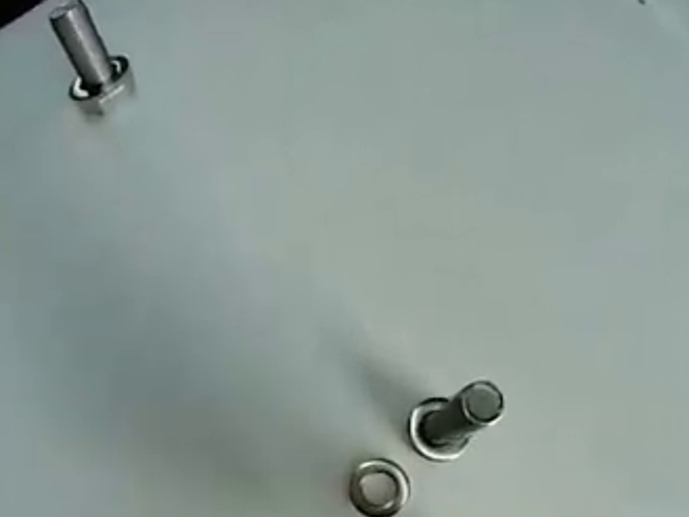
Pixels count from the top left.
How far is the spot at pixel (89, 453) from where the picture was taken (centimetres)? 12.9 centimetres
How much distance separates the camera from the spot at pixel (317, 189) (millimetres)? 178 millimetres
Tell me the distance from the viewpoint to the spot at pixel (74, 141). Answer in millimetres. 201 millimetres
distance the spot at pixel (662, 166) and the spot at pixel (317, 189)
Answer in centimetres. 18.3 centimetres
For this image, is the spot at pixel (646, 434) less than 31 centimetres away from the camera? Yep
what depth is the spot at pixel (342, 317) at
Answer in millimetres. 152 millimetres
